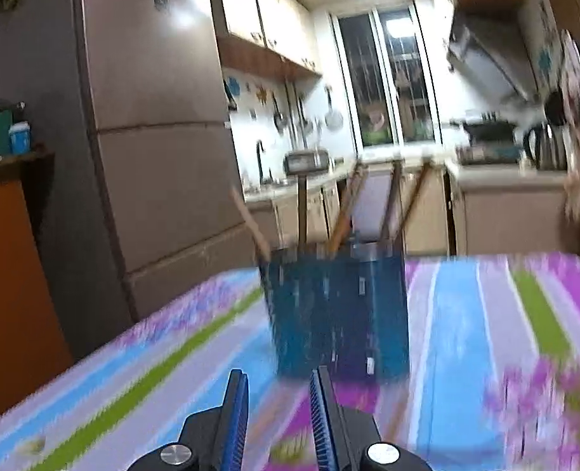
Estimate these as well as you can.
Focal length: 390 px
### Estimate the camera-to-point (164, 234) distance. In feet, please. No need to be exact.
3

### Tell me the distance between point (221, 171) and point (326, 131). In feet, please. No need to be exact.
8

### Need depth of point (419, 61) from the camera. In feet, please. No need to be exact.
10

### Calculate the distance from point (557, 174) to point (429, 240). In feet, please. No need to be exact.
5

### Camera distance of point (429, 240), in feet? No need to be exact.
10

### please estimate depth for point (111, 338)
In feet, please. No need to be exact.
3

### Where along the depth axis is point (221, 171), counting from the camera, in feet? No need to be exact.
4

